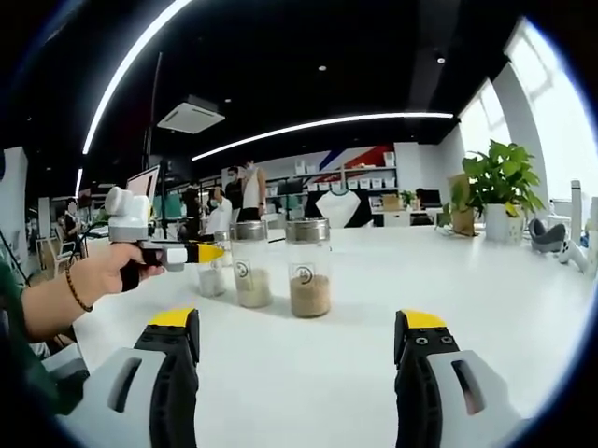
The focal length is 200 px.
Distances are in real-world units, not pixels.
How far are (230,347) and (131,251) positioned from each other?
17.4 centimetres

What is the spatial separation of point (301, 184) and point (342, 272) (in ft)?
12.364

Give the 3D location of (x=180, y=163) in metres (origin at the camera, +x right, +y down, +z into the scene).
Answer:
(-2.689, -1.421, 3.925)

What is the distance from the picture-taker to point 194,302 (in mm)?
271

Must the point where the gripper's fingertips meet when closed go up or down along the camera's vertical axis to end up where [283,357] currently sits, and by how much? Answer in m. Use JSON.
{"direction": "down", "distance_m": 0.071}

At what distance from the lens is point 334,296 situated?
288mm

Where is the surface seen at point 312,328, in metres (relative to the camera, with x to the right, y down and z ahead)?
(0.019, 0.119, 0.207)

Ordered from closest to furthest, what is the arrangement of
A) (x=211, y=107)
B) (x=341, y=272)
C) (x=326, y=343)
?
(x=326, y=343) < (x=341, y=272) < (x=211, y=107)

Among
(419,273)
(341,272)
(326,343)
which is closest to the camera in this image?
(326,343)

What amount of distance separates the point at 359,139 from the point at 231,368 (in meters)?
5.233

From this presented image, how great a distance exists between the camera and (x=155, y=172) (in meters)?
0.667

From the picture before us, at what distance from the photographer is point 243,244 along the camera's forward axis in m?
0.255

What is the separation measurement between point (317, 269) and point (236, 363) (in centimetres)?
13.6

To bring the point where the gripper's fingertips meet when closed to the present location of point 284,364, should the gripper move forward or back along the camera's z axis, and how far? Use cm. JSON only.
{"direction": "forward", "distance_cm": 2.0}

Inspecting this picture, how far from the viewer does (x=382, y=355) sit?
0.470 ft

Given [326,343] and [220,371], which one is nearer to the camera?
[220,371]

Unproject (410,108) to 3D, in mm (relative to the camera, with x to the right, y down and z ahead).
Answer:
(2147, -2186, 2824)

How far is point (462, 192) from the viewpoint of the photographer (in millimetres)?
580

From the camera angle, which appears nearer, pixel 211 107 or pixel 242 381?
pixel 242 381

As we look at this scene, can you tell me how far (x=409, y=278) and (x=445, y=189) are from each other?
487.9cm

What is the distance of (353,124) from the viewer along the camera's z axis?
3.926 m

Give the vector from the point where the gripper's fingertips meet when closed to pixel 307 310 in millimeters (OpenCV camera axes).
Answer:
(3, 50, 102)

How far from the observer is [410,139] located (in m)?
4.038

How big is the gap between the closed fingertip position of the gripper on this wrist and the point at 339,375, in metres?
0.074

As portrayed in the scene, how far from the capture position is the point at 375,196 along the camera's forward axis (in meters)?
4.467

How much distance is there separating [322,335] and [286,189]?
3.989 m

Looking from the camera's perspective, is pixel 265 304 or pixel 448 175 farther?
pixel 448 175
